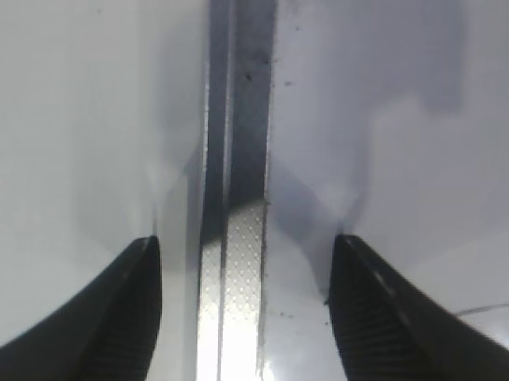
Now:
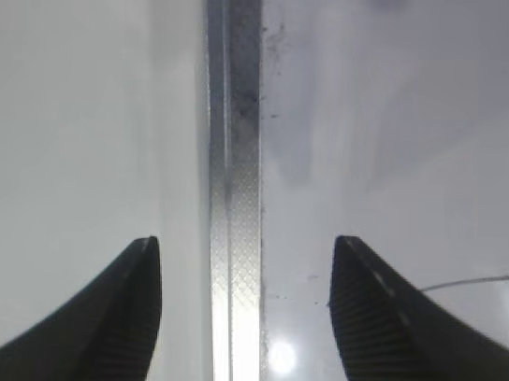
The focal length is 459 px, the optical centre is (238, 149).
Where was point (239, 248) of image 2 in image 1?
[235, 250]
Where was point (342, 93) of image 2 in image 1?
[374, 60]
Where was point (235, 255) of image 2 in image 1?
[230, 259]
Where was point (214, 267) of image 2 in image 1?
[205, 274]
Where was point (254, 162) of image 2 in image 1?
[261, 140]
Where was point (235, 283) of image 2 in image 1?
[229, 294]
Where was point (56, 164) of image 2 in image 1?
[9, 131]
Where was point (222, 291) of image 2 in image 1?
[212, 305]
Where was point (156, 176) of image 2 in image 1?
[137, 152]
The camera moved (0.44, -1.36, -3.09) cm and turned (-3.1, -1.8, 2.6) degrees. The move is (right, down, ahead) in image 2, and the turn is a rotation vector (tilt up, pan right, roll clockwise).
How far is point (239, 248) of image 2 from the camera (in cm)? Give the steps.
In image 1: (235, 250)
Lens distortion: small
Corrected for the turn = (235, 250) rotated by (3.1, 1.8, -2.6) degrees = (253, 224)
Disparity in y = 224 - 248 = -24 px
Pixels from centre = 224 - 149 = 75 px
Depth = (focal length * move down - pixels from centre * move ahead) / disparity = (459 * (-1.36) - 75 * (-3.09)) / (-24) = (-624.24 - (-231.75)) / (-24) = -392.49 / (-24) = 16.4 cm
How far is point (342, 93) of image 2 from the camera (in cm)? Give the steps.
In image 1: (374, 60)
Lens distortion: small
Corrected for the turn = (374, 60) rotated by (3.1, 1.8, -2.6) degrees = (387, 26)
Disparity in y = 26 - 93 = -67 px
Pixels from centre = 26 - 149 = -123 px
Depth = (focal length * move down - pixels from centre * move ahead) / disparity = (459 * (-1.36) - (-123) * (-3.09)) / (-67) = (-624.24 - 380.07) / (-67) = -1004.31 / (-67) = 15.0 cm
